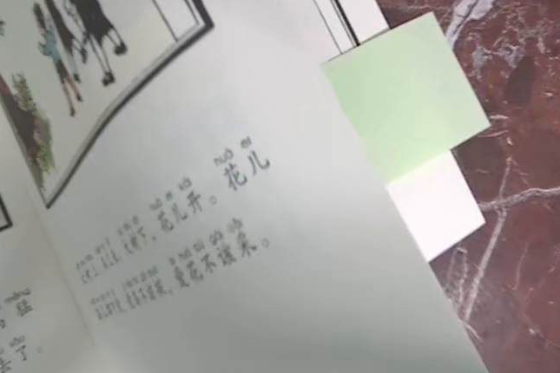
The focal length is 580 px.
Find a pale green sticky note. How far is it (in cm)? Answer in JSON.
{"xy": [411, 105], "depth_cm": 27.5}
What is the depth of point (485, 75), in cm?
29.3
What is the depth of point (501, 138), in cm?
28.6
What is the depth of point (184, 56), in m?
0.121
